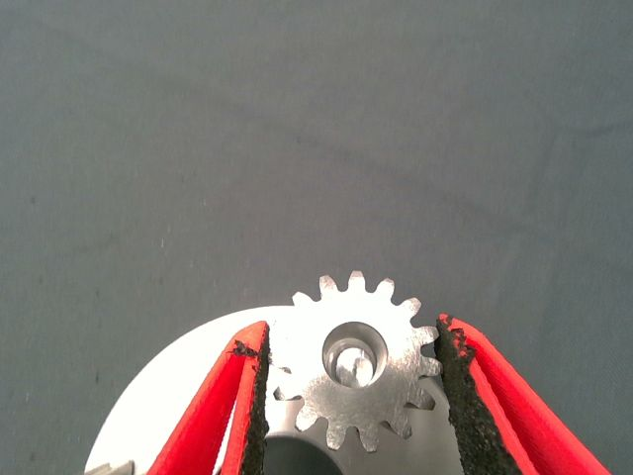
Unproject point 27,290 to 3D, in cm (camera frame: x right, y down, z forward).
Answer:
(-12.2, 2.4, 15.5)

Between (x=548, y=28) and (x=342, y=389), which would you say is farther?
(x=548, y=28)

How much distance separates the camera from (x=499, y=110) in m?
0.17

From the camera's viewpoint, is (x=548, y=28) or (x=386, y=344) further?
(x=548, y=28)

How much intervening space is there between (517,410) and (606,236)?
4.98 inches

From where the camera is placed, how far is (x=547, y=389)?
14.2cm

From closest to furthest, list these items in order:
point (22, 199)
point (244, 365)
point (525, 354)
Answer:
point (244, 365)
point (525, 354)
point (22, 199)

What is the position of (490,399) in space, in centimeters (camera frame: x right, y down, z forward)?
(3.1, 3.1, 6.9)

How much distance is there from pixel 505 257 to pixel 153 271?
146 mm

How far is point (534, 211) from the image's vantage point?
16.0 cm

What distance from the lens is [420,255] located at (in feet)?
0.51

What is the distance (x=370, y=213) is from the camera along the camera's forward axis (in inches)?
6.38

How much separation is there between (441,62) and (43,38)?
0.20 metres

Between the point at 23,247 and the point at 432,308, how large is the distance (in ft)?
0.57

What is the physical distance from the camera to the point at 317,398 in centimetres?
8.5

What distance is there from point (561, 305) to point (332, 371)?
109mm

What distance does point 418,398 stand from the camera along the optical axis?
3.32 inches

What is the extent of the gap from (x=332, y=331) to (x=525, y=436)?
0.04 meters

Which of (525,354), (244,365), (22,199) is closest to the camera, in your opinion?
(244,365)

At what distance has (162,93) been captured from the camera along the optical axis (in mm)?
179

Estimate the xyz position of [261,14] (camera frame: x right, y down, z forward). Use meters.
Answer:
(-0.031, -0.109, 0.189)

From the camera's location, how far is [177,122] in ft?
0.57
